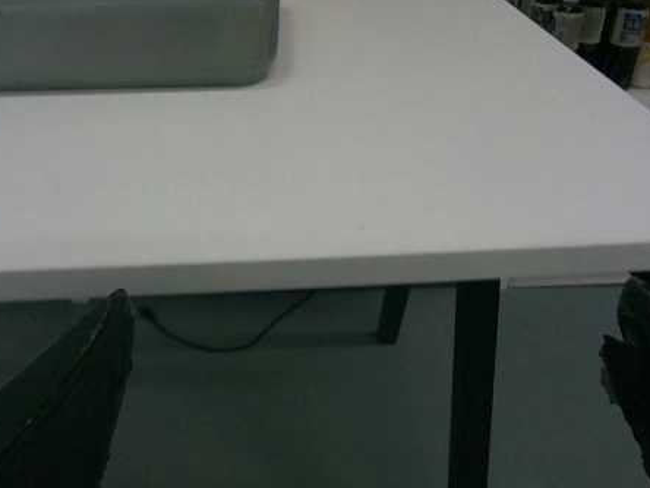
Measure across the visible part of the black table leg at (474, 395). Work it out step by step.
True size ≈ 4.1 cm
Edges: (450, 394), (493, 396)
Size in pixels = √((493 − 450)² + (396 − 394)²) = 43 px
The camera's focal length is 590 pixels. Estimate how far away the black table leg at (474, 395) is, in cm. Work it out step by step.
Depth = focal length × true size ÷ size in pixels = 590 × 4.1 ÷ 43 = 56.3 cm
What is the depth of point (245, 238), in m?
0.301
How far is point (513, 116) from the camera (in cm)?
42.8
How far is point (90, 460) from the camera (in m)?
0.084
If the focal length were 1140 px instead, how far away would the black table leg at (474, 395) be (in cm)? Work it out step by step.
Depth = focal length × true size ÷ size in pixels = 1140 × 4.1 ÷ 43 = 108.7 cm
